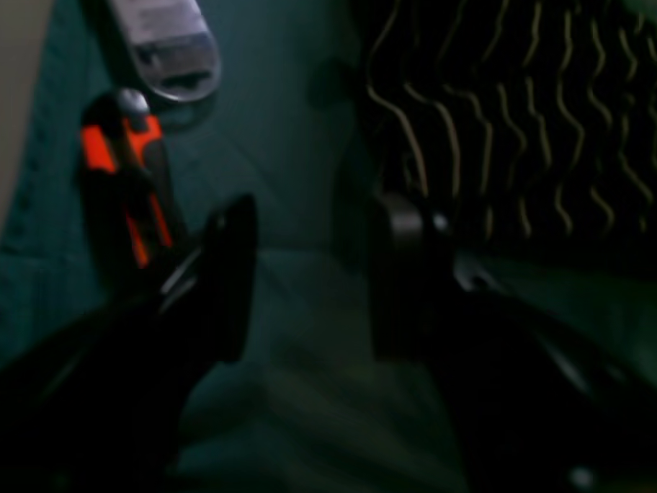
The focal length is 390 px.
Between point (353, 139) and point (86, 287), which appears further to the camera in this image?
point (353, 139)

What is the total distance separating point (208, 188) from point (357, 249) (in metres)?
0.10

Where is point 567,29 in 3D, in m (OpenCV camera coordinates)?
(0.174, -0.158, 0.288)

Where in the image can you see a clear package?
[164, 42]

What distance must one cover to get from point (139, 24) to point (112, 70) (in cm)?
3.1

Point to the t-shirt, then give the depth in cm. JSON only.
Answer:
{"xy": [576, 115], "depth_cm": 28.0}

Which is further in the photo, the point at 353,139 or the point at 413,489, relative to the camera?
the point at 353,139

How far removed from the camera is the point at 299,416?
0.689ft

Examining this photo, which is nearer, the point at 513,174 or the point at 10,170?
the point at 10,170

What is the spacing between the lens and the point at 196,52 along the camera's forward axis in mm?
236

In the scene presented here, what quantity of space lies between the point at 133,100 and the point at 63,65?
2.00 inches

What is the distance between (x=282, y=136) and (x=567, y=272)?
0.21m

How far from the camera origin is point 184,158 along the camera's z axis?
23.1 cm

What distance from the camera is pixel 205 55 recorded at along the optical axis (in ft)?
0.78

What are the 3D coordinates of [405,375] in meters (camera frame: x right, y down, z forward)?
(0.045, 0.076, 0.230)

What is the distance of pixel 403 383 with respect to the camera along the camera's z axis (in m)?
0.23

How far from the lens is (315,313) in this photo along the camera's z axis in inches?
8.89

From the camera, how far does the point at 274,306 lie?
22.1 cm

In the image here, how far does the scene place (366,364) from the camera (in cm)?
22.5
